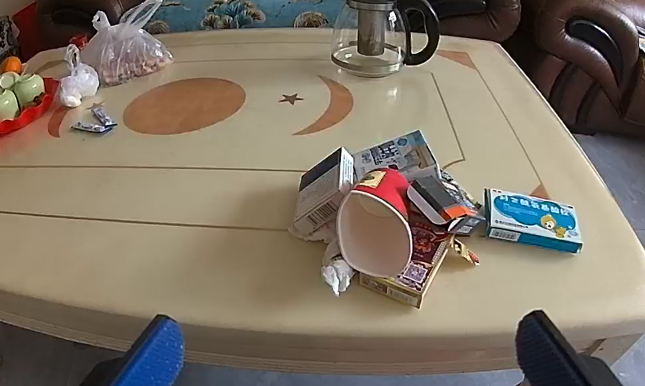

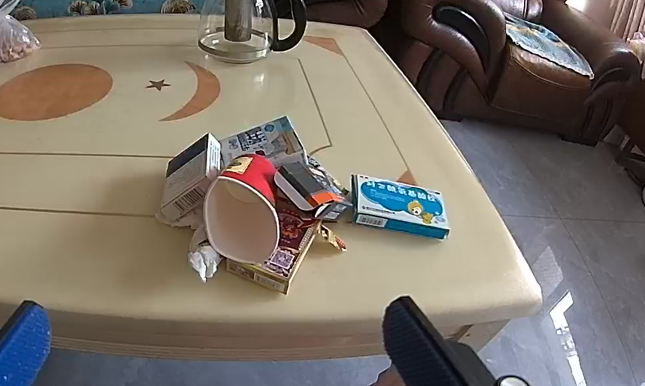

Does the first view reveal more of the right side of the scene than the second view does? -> No
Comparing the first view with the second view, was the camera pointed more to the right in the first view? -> No
